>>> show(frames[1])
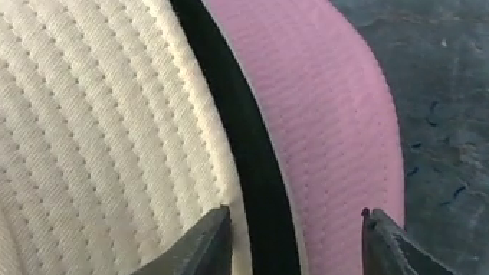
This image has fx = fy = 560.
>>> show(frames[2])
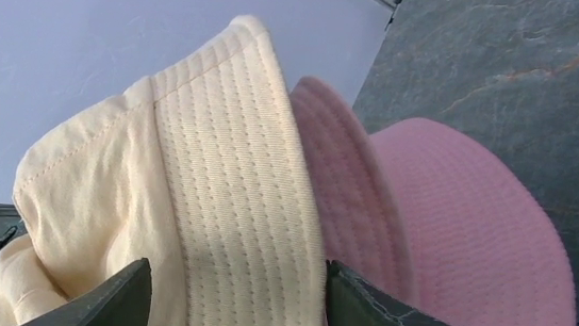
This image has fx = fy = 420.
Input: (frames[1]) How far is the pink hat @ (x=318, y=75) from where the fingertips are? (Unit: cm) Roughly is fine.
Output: approx. 5 cm
